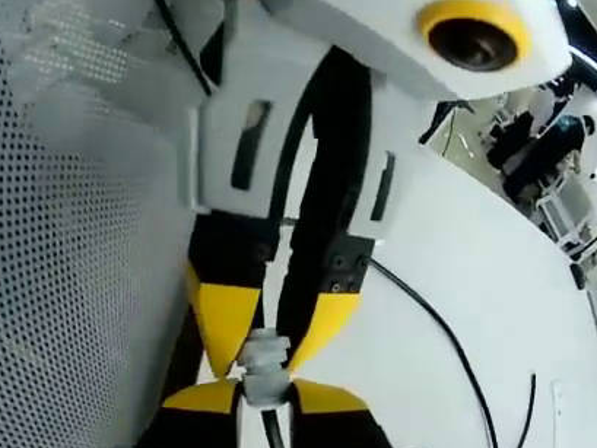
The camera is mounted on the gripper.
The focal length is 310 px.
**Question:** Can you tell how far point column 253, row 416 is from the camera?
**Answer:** Maybe 181mm.

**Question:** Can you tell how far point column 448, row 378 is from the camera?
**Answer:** Maybe 266mm.

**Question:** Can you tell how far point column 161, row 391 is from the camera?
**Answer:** Maybe 174mm.

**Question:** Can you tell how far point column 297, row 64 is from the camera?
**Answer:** Maybe 73mm.

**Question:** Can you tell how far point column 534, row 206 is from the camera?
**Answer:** Maybe 2544mm.

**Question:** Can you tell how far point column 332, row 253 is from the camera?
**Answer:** Maybe 105mm.

